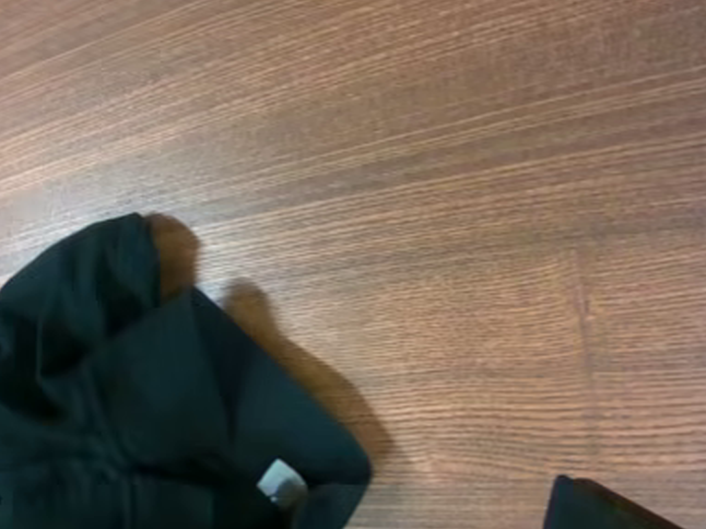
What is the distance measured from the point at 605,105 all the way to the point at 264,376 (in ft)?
0.678

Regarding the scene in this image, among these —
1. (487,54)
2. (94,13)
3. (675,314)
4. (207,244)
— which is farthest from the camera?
(94,13)

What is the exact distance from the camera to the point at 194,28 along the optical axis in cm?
34.5

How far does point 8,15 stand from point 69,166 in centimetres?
12.2

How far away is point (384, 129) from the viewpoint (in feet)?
1.026

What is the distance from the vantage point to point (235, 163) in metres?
0.335

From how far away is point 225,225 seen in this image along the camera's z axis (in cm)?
33.5

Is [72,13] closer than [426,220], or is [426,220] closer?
[426,220]

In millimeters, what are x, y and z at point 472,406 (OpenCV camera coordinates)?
(57, 69, 296)

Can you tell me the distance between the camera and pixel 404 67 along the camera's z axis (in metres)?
0.311

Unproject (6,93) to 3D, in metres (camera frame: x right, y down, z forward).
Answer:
(-0.237, -0.118, 0.384)

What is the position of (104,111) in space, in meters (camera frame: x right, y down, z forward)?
(-0.156, -0.096, 0.361)

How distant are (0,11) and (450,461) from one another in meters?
0.407

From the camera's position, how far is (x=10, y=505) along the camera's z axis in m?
0.306

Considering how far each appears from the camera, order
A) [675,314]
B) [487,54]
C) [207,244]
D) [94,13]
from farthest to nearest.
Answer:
[94,13] → [207,244] → [487,54] → [675,314]

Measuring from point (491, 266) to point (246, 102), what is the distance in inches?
6.31

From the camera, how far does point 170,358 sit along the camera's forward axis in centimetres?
30.7

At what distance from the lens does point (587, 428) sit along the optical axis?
28.2 centimetres

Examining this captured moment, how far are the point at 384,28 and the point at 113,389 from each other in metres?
0.238

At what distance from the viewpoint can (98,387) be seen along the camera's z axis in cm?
30.8

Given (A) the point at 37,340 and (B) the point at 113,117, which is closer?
(A) the point at 37,340

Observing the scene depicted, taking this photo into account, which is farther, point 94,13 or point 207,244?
point 94,13

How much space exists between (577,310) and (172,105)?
246mm
